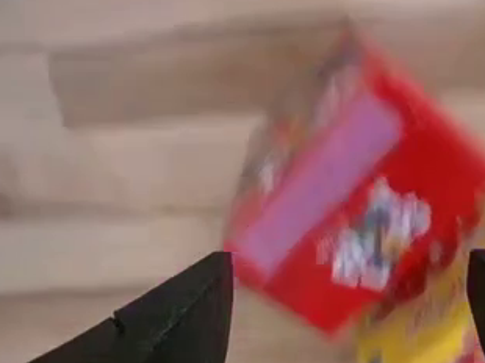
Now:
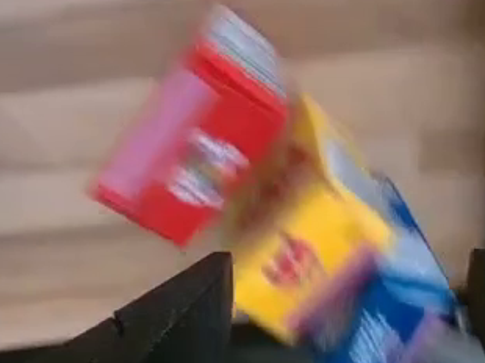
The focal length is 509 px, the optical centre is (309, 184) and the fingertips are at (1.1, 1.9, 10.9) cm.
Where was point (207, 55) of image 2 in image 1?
[396, 80]
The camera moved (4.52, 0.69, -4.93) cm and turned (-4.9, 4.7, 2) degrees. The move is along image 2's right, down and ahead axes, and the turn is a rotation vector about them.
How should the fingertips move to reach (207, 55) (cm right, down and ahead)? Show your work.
Same point in image 1: (396, 80)
Lens distortion: small
Corrected for the turn = (396, 80) rotated by (4.9, -4.7, -2) degrees = (350, 33)
Disparity in x = 350 − 207 = 143 px
Pixels from centre = 350 − 309 = 41 px
Depth = (focal length × move right − pixels from centre × move ahead) ÷ disparity = (509 × 4.52 − 41 × (-4.93)) ÷ 143 = (2300.68 − (-202.13)) ÷ 143 = 2502.81 ÷ 143 = 17.5 cm
Right of the camera = (x − centre x) × depth ÷ focal length = (207 − 309) × 17.5 ÷ 509 = -3.5 cm
Down from the camera = (y − centre y) × depth ÷ focal length = (55 − 184) × 17.5 ÷ 509 = -4.4 cm
From the fingertips = (right, down, depth) − fingertips = (-3.5, -4.4, 17.5) − (1.1, 1.9, 10.9) = (-4.6, -6.3, 6.6) cm
Would the fingertips close on that exact spot? no
